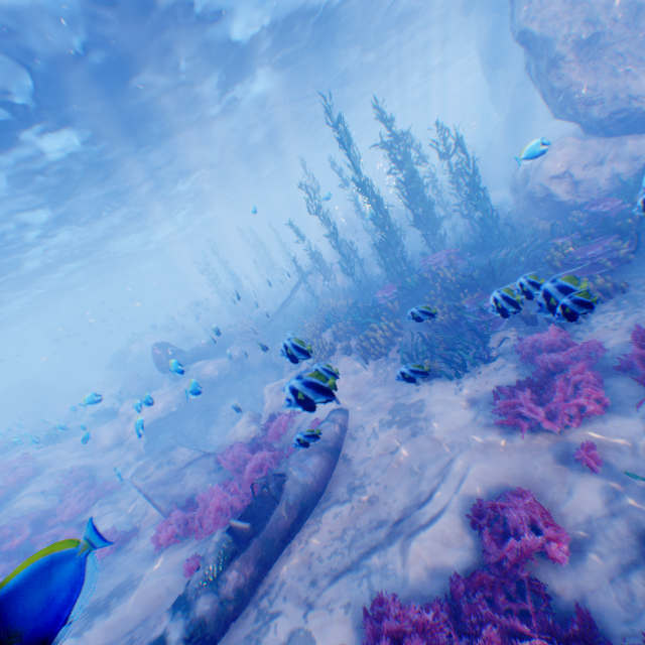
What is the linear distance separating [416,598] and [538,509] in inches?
83.2

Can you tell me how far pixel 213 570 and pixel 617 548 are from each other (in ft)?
18.8

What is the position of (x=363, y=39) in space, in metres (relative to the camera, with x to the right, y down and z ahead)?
(2.39, -16.57, 18.91)

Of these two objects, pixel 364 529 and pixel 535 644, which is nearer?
pixel 535 644

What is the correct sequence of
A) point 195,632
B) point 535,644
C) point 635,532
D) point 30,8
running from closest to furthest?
point 535,644 → point 635,532 → point 195,632 → point 30,8

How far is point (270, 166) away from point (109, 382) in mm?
27819

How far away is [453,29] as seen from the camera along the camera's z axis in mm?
25578

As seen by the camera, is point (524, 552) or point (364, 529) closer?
point (524, 552)

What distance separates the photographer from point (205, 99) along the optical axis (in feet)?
52.1

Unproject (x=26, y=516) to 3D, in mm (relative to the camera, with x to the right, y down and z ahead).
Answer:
(-11071, 7261, 12070)

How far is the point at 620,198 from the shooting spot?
32.0 ft

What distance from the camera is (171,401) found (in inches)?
752

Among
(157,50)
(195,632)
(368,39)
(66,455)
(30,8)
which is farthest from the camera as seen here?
(368,39)

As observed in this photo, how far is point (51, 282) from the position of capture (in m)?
33.3

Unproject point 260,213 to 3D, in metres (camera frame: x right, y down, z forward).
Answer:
(-14.08, -24.84, 73.25)

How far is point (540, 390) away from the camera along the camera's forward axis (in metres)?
6.61

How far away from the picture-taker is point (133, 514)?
1180 centimetres

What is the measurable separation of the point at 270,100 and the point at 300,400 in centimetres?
2171

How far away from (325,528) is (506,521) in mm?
3234

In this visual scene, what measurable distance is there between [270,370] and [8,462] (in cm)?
1353

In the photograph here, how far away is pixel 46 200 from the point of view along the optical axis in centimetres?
1692

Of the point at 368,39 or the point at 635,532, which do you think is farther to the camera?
the point at 368,39

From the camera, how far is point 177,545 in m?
7.60
